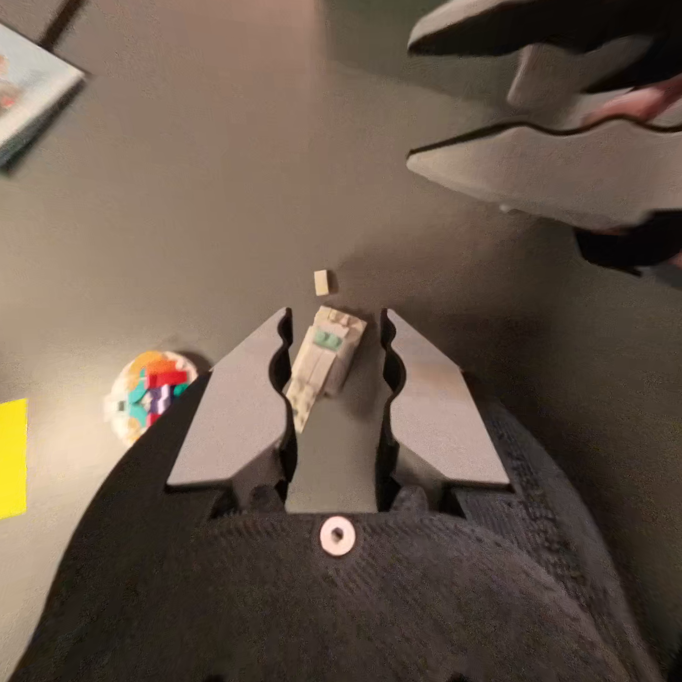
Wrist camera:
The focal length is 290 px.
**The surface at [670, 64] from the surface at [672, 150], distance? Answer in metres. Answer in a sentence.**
Between the surface at [670, 64] and the surface at [672, 150], the distance is 0.05 metres.

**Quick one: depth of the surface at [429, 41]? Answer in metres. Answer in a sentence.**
The surface at [429, 41] is at a depth of 0.08 metres.

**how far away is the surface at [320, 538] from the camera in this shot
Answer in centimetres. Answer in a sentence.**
The camera sees the surface at [320, 538] at a depth of 5 centimetres.

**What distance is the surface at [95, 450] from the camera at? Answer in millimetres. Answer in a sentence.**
The surface at [95, 450] is at a depth of 196 millimetres.

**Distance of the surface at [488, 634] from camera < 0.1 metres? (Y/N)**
Y

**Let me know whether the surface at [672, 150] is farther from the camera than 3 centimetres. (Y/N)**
Y

